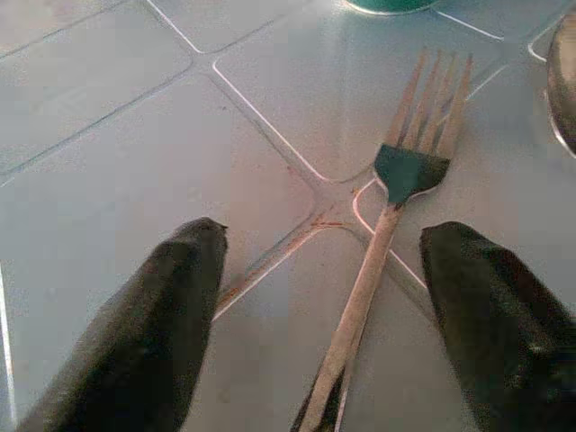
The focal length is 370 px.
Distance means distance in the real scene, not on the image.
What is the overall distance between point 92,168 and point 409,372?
125 mm

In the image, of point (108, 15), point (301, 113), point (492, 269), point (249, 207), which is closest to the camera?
point (492, 269)

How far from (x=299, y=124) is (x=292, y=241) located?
0.047 metres

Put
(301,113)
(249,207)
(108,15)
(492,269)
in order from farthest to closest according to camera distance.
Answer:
(108,15), (301,113), (249,207), (492,269)

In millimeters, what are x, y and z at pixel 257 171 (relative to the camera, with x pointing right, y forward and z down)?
(-11, 124, -14)

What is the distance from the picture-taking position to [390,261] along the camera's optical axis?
104 mm

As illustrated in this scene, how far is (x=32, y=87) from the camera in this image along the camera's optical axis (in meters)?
0.169

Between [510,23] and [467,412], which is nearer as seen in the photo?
[467,412]

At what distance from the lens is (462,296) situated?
0.254 feet

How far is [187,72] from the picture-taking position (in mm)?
160

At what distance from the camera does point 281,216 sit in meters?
0.114

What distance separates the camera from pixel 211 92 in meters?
0.150

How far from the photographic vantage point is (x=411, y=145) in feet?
0.405

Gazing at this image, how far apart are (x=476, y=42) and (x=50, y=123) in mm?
179

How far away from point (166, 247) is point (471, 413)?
73 mm

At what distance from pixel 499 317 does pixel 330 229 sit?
0.054 metres

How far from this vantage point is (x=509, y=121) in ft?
0.408

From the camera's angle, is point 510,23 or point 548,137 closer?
point 548,137

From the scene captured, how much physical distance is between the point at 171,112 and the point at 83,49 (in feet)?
0.263

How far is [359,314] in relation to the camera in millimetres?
96

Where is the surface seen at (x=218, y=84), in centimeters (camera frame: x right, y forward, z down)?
(-3.0, 15.2, -5.4)

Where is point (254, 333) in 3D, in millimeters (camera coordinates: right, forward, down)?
(-9, 96, 32)

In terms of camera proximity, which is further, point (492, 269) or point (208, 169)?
point (208, 169)
